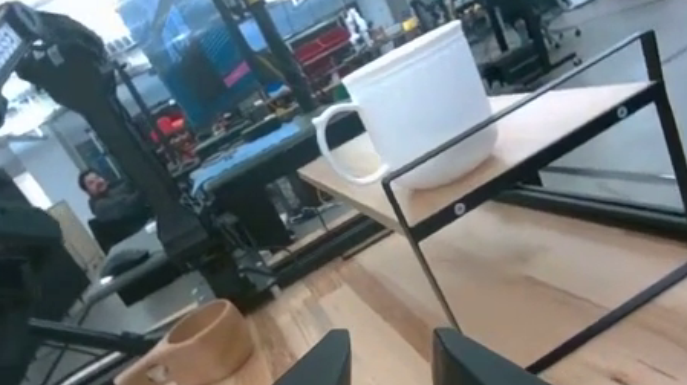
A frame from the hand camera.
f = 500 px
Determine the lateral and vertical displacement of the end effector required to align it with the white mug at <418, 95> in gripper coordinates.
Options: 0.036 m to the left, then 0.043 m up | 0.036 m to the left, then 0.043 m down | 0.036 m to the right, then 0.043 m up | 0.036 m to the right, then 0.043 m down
0.036 m to the right, then 0.043 m up
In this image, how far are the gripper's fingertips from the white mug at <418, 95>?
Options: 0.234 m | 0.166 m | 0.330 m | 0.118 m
0.234 m
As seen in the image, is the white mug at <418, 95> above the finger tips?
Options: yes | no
yes
